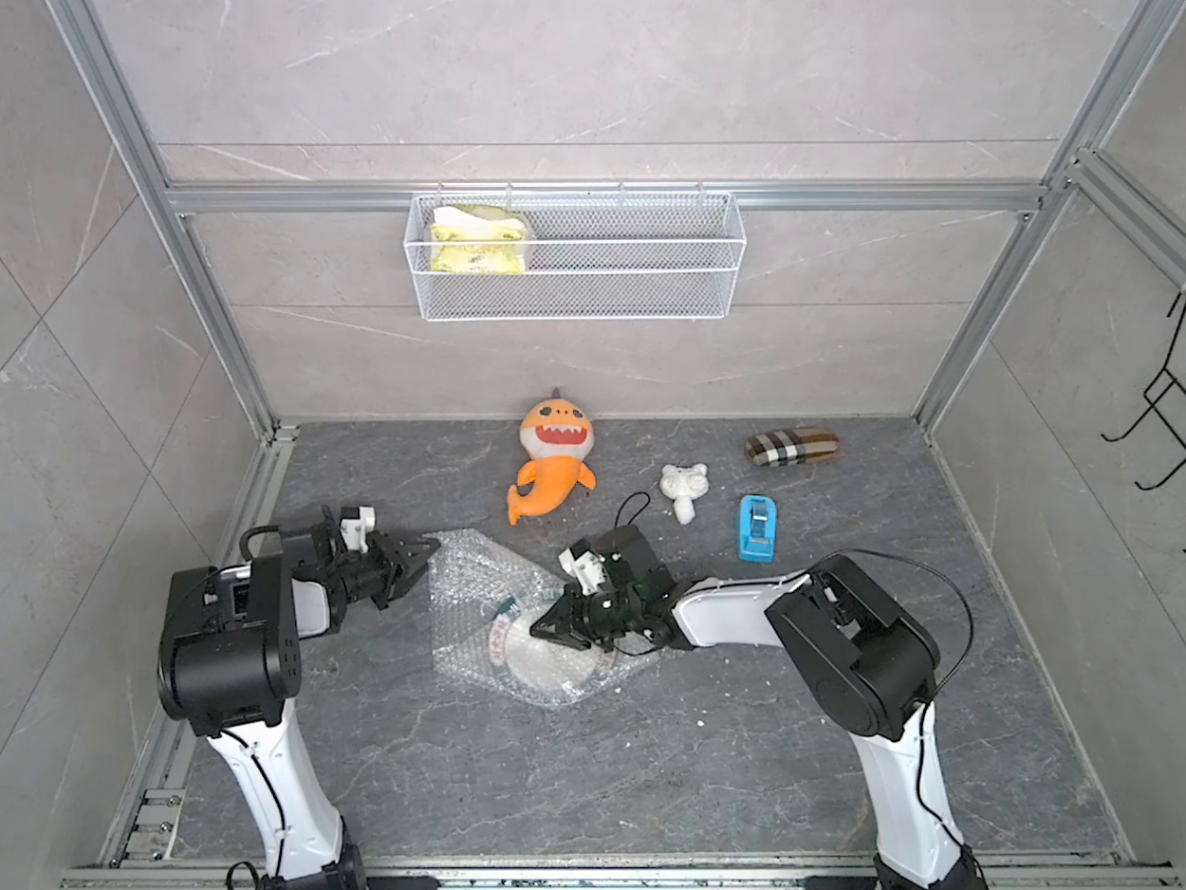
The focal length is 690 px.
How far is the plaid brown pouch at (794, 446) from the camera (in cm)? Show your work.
Physical span: about 17.0 cm
Edge pixels: (744, 446), (843, 446)
Span in pixels = 843 - 744 = 99 px
Distance = focal length * physical span / span in pixels = 690 * 17.0 / 99 = 118.5 cm
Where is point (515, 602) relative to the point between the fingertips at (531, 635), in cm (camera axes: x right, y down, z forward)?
-2.3, -4.3, 0.8
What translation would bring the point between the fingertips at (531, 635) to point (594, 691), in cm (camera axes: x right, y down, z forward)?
8.3, 6.0, -5.5
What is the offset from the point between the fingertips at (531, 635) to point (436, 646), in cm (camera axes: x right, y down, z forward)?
-13.0, 1.4, -0.5
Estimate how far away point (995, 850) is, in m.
0.803
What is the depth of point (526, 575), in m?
0.968
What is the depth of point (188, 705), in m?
0.529
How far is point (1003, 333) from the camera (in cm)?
107.9
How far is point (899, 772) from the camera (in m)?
0.582
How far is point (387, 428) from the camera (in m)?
1.228
